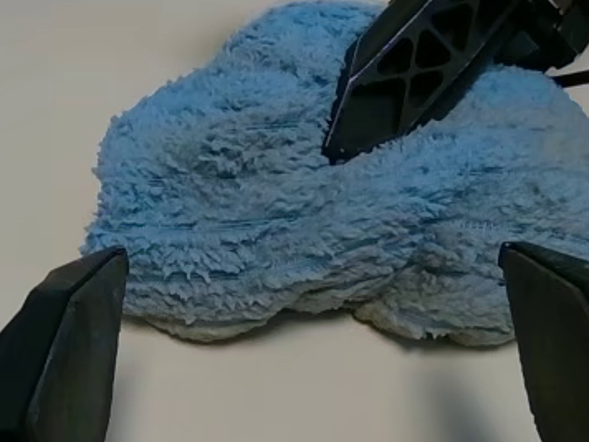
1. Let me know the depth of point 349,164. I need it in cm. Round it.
The depth is 16 centimeters.
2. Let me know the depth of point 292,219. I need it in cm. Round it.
The depth is 16 centimeters.
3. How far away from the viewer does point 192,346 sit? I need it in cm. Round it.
About 17 centimeters from the camera.
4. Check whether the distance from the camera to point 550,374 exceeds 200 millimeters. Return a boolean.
false
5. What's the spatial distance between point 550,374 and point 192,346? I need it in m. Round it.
Approximately 0.09 meters.
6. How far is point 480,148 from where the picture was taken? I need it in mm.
It's about 162 millimeters away.
